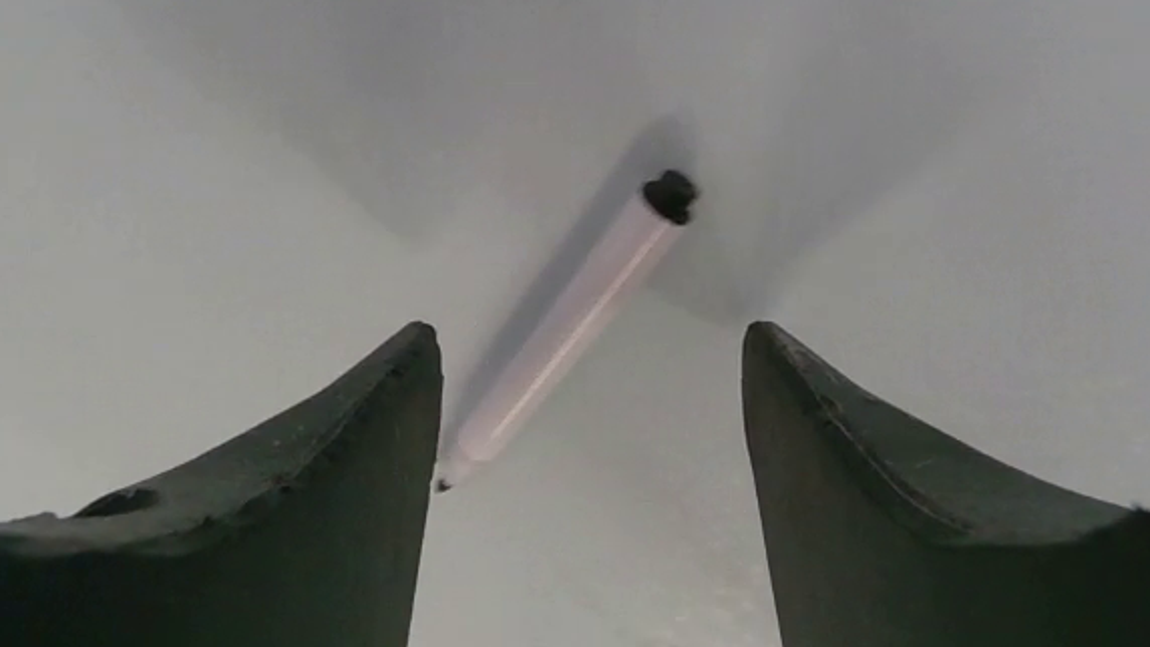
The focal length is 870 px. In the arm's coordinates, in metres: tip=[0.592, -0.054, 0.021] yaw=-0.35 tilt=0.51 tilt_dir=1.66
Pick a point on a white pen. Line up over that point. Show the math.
White pen: pixel (638, 240)
Spot straight below the gripper: (605, 302)
Offset right in the picture: about 0.006 m
Offset up in the picture: about 0.013 m
Picture right, in the arm's axes = (cos(yaw), sin(yaw)) = (cos(-0.35), sin(-0.35)) = (0.939, -0.343)
Picture up, in the arm's axes = (-sin(yaw), cos(yaw)) = (0.343, 0.939)
Move = offset right * picture right + offset up * picture up = 0.006 * (0.939, -0.343) + 0.013 * (0.343, 0.939) = (0.010, 0.010) m
Target = tip + move = (0.592, -0.054) + (0.010, 0.010) = (0.602, -0.044) m
Distance to move = sqrt(0.010^2 + 0.010^2) = 0.014 m
Lined up before moving (within 0.02 m)? 0.014 < 0.02, so yes
